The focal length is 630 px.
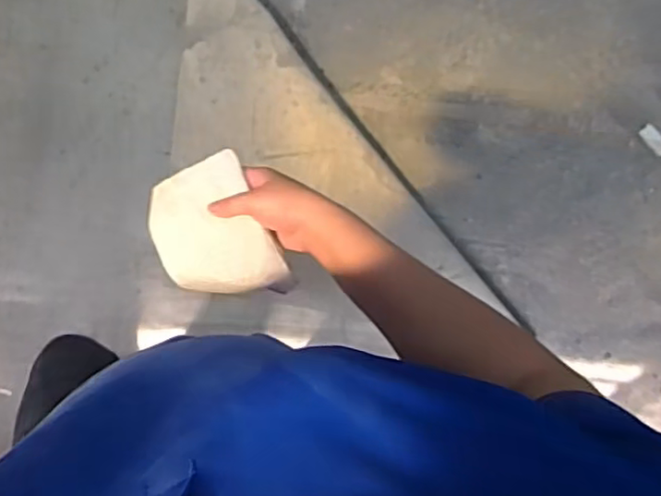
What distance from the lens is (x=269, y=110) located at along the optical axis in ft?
4.721

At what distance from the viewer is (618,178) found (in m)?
1.676

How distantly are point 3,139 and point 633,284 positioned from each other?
4.914 feet

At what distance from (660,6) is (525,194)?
0.618 meters

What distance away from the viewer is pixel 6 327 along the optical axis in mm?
1303

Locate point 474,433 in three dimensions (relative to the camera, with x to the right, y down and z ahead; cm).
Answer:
(5.4, 7.2, 26.4)

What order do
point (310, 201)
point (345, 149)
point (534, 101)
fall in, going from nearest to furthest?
point (310, 201) < point (345, 149) < point (534, 101)

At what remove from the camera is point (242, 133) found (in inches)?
56.54

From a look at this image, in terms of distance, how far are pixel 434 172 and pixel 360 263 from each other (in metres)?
1.042

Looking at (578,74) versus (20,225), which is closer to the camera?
(20,225)

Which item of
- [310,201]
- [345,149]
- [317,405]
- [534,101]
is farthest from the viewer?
[534,101]

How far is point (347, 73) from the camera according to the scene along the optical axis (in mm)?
1542

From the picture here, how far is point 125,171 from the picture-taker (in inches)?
54.48

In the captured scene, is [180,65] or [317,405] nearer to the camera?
[317,405]

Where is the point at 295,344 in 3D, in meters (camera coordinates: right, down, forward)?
(-0.083, 0.208, 1.401)

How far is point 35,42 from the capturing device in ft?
4.408

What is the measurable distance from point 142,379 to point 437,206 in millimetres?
1227

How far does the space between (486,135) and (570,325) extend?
489 mm

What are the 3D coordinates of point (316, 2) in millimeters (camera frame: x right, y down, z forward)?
(-41, -589, 1519)

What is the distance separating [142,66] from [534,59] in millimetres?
956

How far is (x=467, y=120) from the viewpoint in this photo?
5.343ft

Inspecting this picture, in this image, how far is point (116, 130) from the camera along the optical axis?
1387 millimetres

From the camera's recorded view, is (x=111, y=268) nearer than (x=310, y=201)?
No
